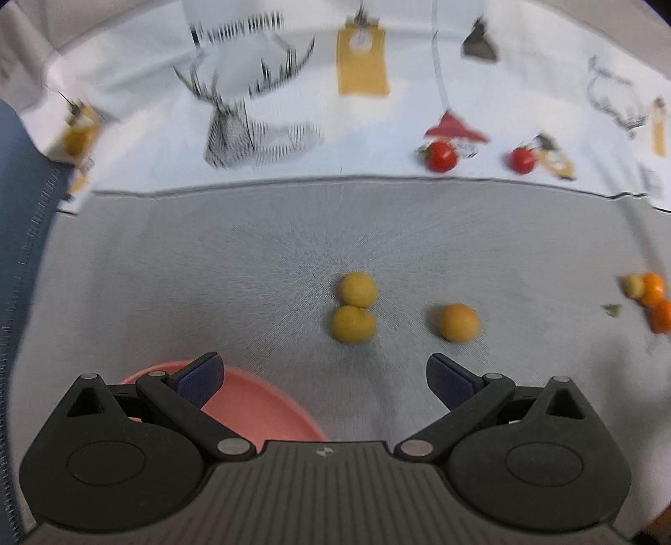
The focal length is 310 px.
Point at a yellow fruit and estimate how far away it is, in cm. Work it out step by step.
Pixel: (352, 324)
Endpoints: (331, 324), (375, 324)
Apparent size = 375 - 331 = 44 px
True size ≈ 3.1 cm
Depth = focal length × true size / apparent size = 310 × 3.1 / 44 = 21.8 cm
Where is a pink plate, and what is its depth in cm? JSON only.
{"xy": [271, 415], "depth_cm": 18.0}
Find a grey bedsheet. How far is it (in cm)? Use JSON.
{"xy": [234, 271], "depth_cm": 24.2}
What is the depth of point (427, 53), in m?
0.306
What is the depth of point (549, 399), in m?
0.069
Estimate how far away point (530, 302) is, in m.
0.223
